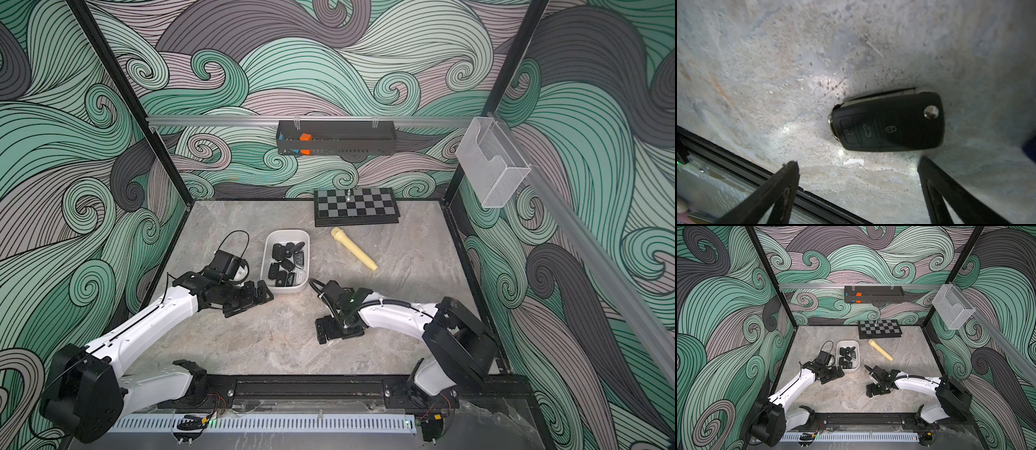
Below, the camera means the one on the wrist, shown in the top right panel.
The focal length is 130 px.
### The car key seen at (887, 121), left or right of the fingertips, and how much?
Right by 1.6 centimetres.

